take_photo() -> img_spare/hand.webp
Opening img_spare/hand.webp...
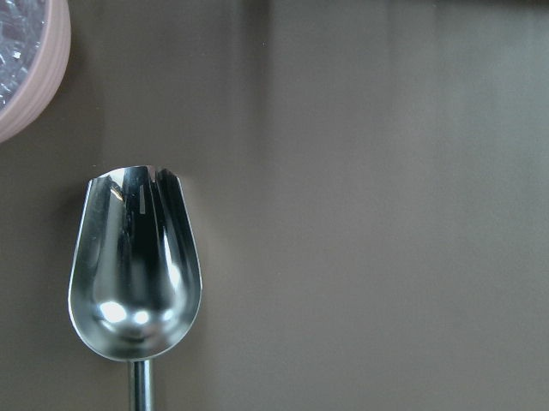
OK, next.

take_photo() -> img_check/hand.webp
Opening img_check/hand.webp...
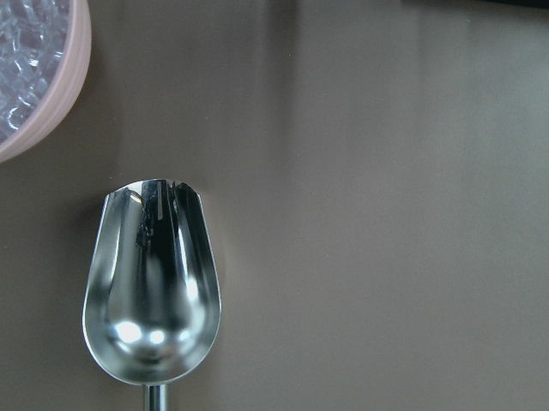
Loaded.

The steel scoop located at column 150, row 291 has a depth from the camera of 30 centimeters.
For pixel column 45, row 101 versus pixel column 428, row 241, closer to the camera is pixel column 45, row 101.
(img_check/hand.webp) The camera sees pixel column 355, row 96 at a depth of 32 centimeters.
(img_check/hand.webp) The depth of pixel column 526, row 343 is 34 centimeters.
